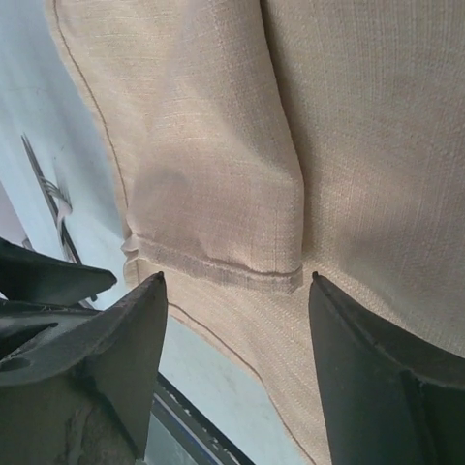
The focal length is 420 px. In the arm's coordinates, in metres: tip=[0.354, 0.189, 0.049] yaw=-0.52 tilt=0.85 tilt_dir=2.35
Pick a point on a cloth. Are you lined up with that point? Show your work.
Cloth: pixel (390, 144)
Where the gripper would land, going straight down: (261, 264)
Error right in the picture ≈ 0.026 m
Error up in the picture ≈ 0.051 m
Picture right, in the arm's axes = (cos(yaw), sin(yaw)) = (cos(-0.52), sin(-0.52)) = (0.868, -0.497)
Picture up, in the arm's axes = (-sin(yaw), cos(yaw)) = (0.497, 0.868)
Move = error right × picture right + error up × picture up = 0.026 × (0.868, -0.497) + 0.051 × (0.497, 0.868) = (0.048, 0.031) m
Goal = tip + move = (0.354, 0.189) + (0.048, 0.031) = (0.402, 0.220) m
Length of the move = √(0.048² + 0.031²) = 0.057 m
Lined up (within 0.02 m)? 0.057 ≥ 0.02, so no
